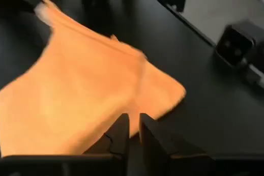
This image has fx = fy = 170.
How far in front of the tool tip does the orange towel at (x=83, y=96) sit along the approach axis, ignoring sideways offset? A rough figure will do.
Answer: 9 centimeters ahead.
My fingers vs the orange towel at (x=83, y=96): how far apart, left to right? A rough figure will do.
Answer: Probably 5 centimeters to the left.
